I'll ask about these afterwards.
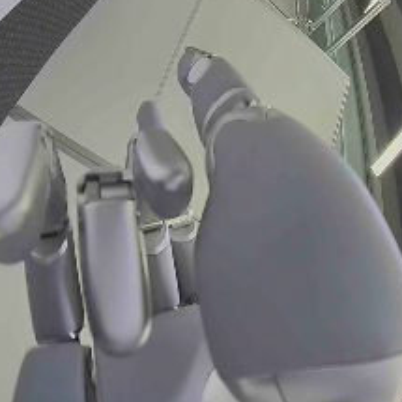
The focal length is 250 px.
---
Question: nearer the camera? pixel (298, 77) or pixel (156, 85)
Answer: Pixel (156, 85).

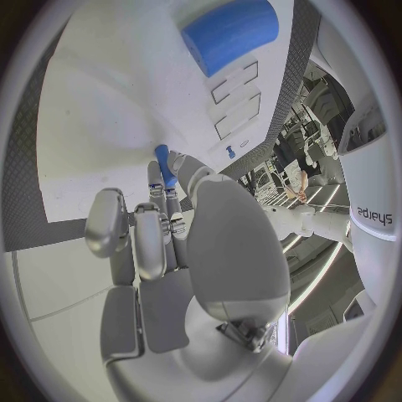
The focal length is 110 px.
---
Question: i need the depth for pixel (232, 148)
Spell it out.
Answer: Twenty-three centimetres.

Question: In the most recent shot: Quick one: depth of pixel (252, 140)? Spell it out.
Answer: Twenty-five centimetres.

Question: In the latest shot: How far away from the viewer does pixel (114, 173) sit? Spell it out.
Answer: Thirteen centimetres.

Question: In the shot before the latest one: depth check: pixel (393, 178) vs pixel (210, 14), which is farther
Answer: Pixel (393, 178).

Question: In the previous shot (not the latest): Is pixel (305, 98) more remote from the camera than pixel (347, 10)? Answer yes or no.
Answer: No.

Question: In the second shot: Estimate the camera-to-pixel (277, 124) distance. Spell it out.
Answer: Twenty-four centimetres.

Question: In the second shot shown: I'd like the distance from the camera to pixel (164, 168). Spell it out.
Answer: Thirteen centimetres.

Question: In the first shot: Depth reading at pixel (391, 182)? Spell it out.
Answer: One hundred sixty-two centimetres.

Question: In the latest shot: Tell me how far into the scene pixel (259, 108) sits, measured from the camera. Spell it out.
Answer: Fifteen centimetres.

